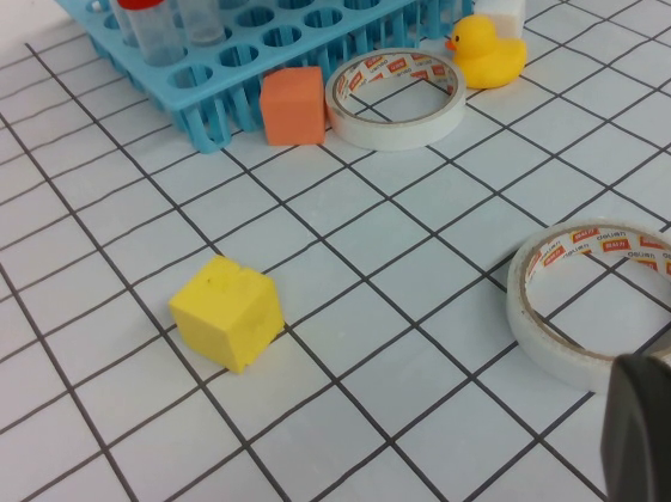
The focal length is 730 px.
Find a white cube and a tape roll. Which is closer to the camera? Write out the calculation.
White cube: pixel (504, 5), depth ~ 51.2 cm
Tape roll: pixel (367, 134), depth ~ 44.7 cm
Comparison: 44.7 < 51.2
Answer: tape roll
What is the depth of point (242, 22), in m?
0.49
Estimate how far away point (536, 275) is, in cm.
36.5
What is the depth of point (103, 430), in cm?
31.9
